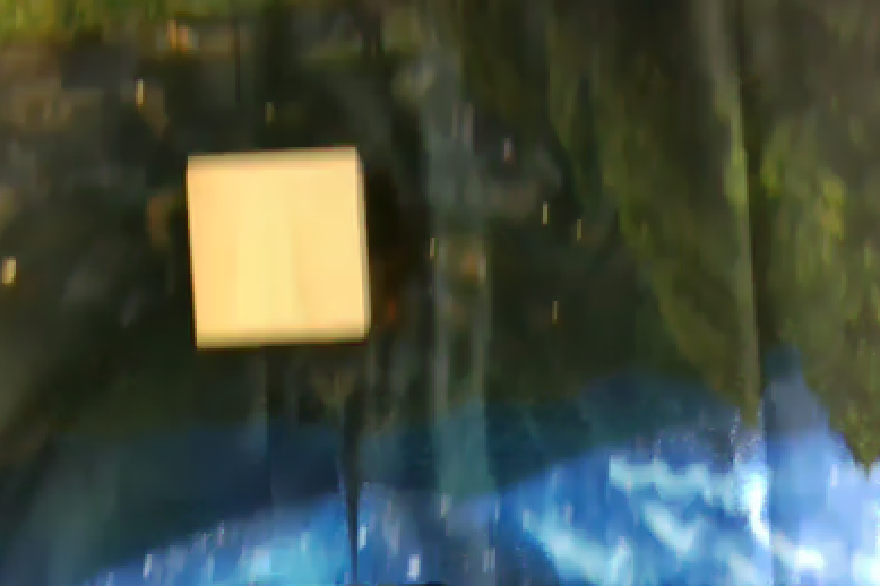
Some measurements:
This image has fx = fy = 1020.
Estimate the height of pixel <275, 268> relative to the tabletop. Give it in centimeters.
6 centimetres
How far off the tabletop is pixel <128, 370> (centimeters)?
0 centimetres
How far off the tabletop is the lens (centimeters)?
39 centimetres
